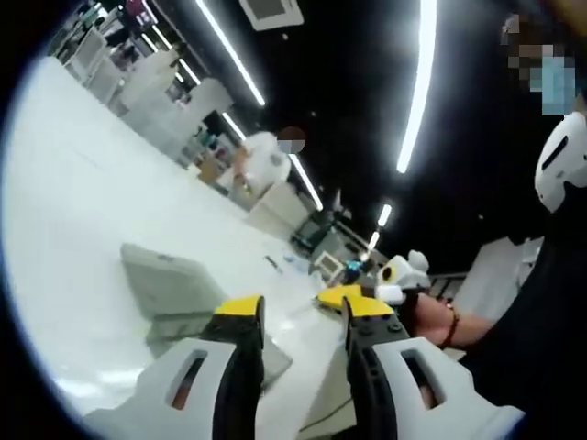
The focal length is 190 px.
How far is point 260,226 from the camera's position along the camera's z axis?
1368 mm

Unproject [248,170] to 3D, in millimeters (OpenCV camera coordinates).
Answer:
(-447, -362, 1565)

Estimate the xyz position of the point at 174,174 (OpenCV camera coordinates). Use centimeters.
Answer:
(-57.0, -17.4, 73.2)

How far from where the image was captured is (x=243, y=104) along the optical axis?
4449 millimetres

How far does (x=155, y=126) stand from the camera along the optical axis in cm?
78.6

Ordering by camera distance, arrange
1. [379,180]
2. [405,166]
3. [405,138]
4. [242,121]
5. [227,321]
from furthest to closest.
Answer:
[242,121] → [379,180] → [405,166] → [405,138] → [227,321]

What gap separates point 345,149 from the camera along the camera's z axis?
3856mm

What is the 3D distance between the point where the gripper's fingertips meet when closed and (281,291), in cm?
50.2

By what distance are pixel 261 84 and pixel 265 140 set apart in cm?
310.3

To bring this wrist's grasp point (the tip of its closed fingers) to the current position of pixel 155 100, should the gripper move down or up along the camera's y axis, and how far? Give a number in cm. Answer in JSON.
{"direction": "up", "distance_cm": 66.3}

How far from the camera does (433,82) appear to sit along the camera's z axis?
58.13 inches

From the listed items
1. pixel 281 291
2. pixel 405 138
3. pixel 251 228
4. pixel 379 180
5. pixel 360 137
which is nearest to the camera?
pixel 281 291

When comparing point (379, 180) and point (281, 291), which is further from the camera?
point (379, 180)

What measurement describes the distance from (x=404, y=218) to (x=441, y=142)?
2.44 metres

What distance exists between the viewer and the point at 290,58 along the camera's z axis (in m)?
2.56

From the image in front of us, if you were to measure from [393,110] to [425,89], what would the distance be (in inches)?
42.64

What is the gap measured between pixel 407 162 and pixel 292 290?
238.2 centimetres

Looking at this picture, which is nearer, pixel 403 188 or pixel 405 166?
pixel 405 166

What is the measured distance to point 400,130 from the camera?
8.178 ft

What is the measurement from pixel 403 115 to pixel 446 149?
79.1cm

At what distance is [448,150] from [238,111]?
4.79m

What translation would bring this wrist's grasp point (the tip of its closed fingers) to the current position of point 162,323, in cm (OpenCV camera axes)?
(-14.7, 6.8, 2.1)

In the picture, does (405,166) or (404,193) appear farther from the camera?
(404,193)

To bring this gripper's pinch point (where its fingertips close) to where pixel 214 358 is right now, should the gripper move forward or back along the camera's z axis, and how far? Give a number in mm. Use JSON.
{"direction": "back", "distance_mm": 76}

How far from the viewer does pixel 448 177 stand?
2.39 metres

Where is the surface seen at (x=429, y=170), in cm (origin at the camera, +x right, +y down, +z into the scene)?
(209.4, -70.5, 263.1)

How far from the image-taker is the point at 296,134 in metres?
1.60
